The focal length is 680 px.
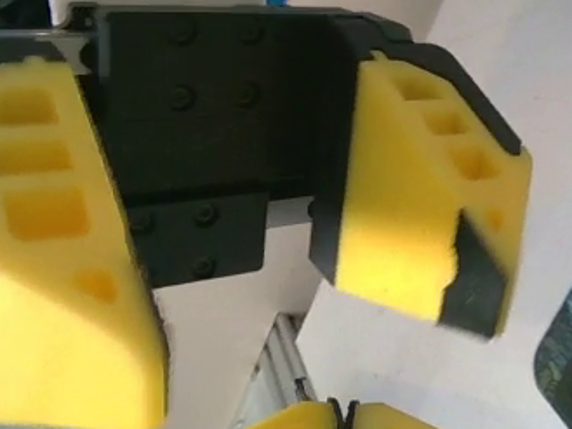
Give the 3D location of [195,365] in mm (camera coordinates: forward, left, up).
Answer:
(823, 106, -179)

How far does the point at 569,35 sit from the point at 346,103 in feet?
1.13

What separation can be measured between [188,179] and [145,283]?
75 millimetres

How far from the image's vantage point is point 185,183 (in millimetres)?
165

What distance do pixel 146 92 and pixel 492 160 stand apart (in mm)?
75

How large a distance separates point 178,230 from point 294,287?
2.133ft

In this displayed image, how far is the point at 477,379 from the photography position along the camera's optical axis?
0.42 m

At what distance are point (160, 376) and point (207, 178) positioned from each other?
0.284 feet

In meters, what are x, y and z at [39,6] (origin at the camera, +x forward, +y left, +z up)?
(0.209, 0.074, 0.063)

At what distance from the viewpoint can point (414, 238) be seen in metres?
0.13

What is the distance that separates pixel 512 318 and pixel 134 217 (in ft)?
1.00

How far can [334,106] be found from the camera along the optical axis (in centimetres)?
16.1

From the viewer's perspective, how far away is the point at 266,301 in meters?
0.81

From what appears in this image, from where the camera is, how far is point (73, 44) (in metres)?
0.15

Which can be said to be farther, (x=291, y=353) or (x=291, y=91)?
(x=291, y=353)

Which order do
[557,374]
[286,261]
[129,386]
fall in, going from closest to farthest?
[129,386] → [557,374] → [286,261]

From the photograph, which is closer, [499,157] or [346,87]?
[499,157]

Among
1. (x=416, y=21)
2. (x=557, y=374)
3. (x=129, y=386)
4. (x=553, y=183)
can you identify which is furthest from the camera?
(x=416, y=21)

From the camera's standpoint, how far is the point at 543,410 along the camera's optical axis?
35.7 centimetres

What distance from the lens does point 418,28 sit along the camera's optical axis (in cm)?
73.1

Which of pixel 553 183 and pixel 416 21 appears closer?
pixel 553 183

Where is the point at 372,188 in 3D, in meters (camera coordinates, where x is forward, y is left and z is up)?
(0.148, -0.019, 0.006)

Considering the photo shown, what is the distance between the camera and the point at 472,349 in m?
0.44
